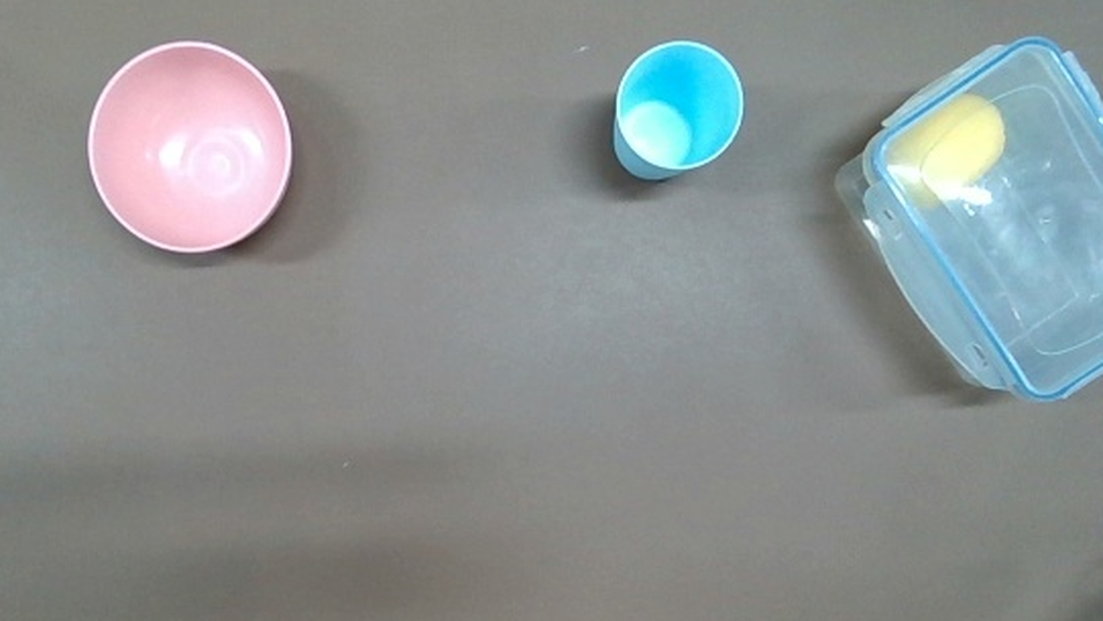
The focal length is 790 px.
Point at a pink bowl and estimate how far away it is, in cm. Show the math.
Position in the image: (190, 137)
Edge pixels: (189, 41), (189, 251)
Apparent size = 251 - 41 = 210 px
True size ~ 13.7 cm
Distance = focal length * true size / apparent size = 790 * 13.7 / 210 = 51.5 cm
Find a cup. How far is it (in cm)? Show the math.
Position in the image: (682, 92)
Edge pixels: (679, 41), (679, 172)
Apparent size = 172 - 41 = 131 px
True size ~ 8.7 cm
Distance = focal length * true size / apparent size = 790 * 8.7 / 131 = 52.5 cm
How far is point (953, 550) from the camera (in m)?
0.57
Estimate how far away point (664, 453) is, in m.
0.57
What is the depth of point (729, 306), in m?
0.56
